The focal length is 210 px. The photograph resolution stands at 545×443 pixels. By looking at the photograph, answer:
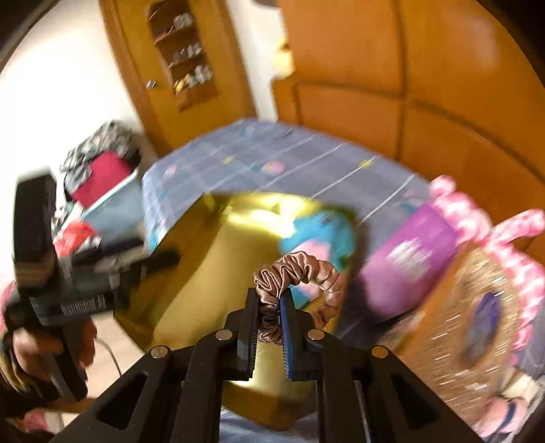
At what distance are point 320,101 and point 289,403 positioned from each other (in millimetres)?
675

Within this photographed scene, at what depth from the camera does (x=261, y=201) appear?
328 millimetres

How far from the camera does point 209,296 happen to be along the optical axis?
276 mm

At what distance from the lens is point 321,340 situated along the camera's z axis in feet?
0.242

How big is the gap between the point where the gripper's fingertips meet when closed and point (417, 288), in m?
0.117

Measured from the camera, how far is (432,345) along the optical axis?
9.3 cm

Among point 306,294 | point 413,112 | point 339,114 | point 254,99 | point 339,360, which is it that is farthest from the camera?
point 254,99

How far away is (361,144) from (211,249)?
45.7 cm

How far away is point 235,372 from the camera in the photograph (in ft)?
0.214

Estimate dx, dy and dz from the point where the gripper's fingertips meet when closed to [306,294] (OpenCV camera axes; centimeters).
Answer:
(4.1, 2.6, 9.5)

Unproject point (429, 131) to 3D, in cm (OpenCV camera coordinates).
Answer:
(32.6, -21.6, 28.9)

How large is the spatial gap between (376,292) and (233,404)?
0.599 ft

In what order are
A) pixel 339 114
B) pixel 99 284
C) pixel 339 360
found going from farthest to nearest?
1. pixel 339 114
2. pixel 99 284
3. pixel 339 360

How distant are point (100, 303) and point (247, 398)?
173mm

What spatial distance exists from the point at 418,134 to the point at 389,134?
79 mm

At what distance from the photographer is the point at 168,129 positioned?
1433mm

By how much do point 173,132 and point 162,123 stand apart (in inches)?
5.16

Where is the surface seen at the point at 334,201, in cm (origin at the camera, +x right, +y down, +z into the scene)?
(11.5, -6.3, 34.7)

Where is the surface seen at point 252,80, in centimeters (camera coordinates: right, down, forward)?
(-13.6, -138.4, 147.1)

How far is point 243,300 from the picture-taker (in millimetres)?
262

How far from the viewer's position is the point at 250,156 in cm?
53.4

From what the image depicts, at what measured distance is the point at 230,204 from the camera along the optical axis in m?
0.368

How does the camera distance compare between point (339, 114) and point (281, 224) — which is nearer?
point (281, 224)

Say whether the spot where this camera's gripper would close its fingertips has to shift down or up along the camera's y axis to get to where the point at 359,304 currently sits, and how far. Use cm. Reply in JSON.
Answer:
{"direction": "down", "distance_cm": 3.5}

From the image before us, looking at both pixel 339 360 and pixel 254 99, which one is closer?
pixel 339 360

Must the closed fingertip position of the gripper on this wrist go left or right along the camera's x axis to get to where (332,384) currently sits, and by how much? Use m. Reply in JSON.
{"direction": "right", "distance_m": 0.019}

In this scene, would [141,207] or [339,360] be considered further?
[141,207]
